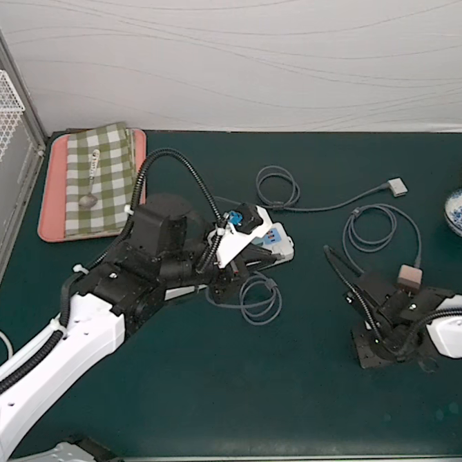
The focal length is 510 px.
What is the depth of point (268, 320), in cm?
89.4
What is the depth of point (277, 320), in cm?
90.3
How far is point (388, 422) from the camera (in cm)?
82.4
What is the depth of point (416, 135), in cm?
130.2
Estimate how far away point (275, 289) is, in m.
0.926
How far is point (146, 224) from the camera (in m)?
0.595
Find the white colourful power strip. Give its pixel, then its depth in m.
(277, 240), 1.015 m
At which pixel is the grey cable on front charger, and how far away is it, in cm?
(260, 295), 95.6 cm
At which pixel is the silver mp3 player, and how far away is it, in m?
(398, 188), 1.118 m
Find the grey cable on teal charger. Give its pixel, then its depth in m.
(277, 187), 1.117 m
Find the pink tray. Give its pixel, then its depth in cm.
(52, 218), 106.4 cm
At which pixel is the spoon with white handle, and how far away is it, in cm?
(90, 200), 109.2 cm
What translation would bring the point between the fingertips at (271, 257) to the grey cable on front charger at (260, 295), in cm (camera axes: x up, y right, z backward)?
-10.2, -1.6, -19.9
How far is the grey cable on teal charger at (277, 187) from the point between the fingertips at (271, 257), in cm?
37.6
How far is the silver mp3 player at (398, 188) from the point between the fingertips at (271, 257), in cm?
47.4
